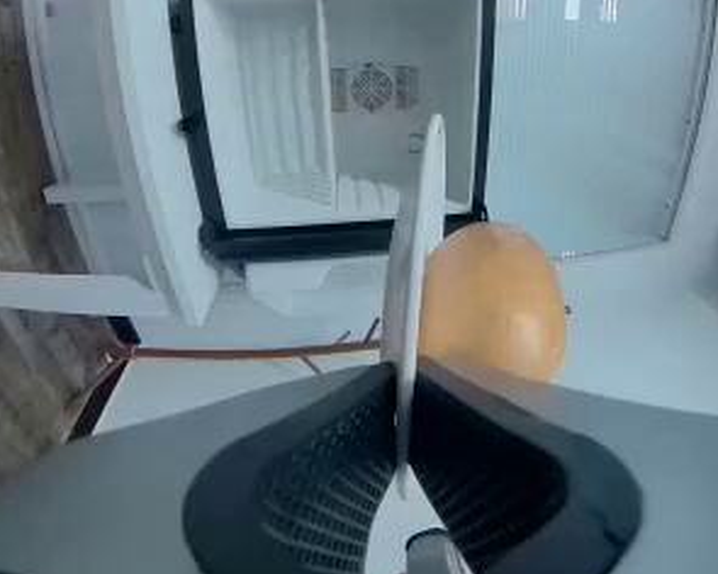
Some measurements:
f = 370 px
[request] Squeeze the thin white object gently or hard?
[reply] Gently
[request] Depth comparison between the spot at (651,198) and the spot at (405,115): which is farther? Tell me briefly.
[reply] I think the spot at (651,198).
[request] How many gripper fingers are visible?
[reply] There are two gripper fingers.
[request] Which lies at the greater depth: the spot at (461,25) or the spot at (599,302)? Tell me briefly.
[reply] I'd go with the spot at (599,302).
[request] In terms of depth, which comes first from the camera: the spot at (208,232) or the spot at (595,18)? Tell me briefly.
[reply] It looks like the spot at (208,232) is nearer.
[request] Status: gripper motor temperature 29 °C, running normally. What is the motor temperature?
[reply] 29 °C
[request] Where along the depth axis is the food located at (490,300), counting from the camera (inches)? Tell me briefly.
[reply] 4.8 in or so.
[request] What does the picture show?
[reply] A gripper holds a thin white object next to a rounded yellow-orange item, in front of an open white compartment with a dark frame.
